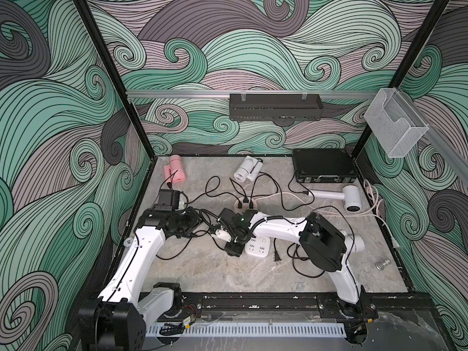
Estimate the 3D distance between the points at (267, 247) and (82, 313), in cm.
62.1
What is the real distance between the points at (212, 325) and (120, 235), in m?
0.567
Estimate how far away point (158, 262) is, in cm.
84.6
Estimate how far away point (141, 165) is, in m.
1.166
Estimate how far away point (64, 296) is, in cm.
66.7
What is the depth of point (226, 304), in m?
0.761
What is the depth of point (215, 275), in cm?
82.2
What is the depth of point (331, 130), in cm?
114.9
